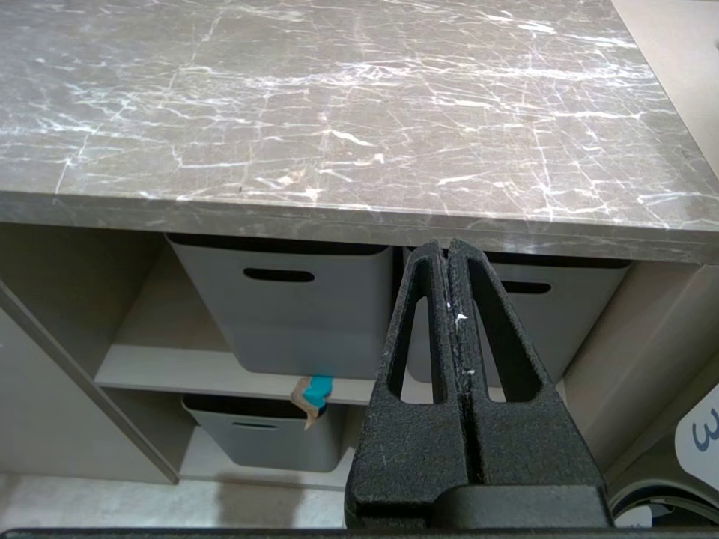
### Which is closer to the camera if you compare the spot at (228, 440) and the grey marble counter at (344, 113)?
The grey marble counter at (344, 113).

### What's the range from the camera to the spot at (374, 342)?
26.3 inches.

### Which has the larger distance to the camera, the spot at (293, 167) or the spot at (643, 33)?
The spot at (643, 33).

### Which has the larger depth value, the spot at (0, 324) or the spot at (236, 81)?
The spot at (0, 324).

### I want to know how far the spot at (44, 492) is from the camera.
44.0 inches.

